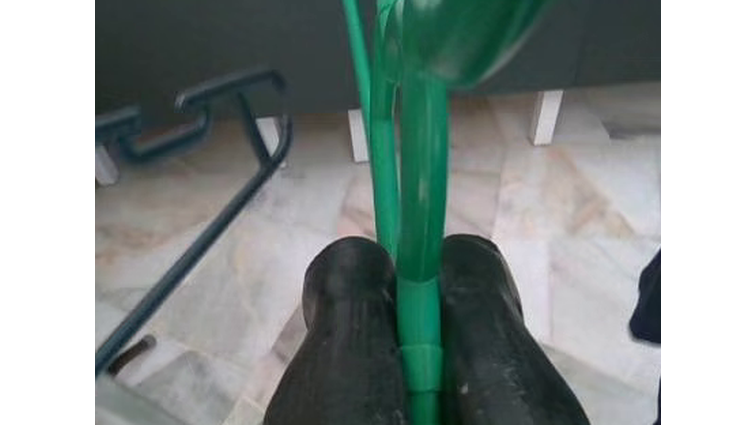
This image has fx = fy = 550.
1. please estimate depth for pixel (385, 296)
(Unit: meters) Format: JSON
{"estimate_m": 0.077}
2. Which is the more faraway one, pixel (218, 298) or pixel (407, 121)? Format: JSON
{"estimate": "pixel (218, 298)"}
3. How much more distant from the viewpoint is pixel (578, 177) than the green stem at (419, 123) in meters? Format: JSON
{"estimate_m": 1.081}
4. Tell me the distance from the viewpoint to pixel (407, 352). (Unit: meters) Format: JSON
{"estimate_m": 0.071}
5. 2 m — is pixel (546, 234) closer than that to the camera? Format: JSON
{"estimate": true}
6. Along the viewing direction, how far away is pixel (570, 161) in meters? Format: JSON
{"estimate_m": 1.184}
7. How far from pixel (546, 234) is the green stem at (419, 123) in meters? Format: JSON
{"estimate_m": 1.036}
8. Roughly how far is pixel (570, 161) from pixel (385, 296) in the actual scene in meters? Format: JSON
{"estimate_m": 1.185}
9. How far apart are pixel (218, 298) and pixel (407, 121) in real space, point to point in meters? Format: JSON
{"estimate_m": 0.972}
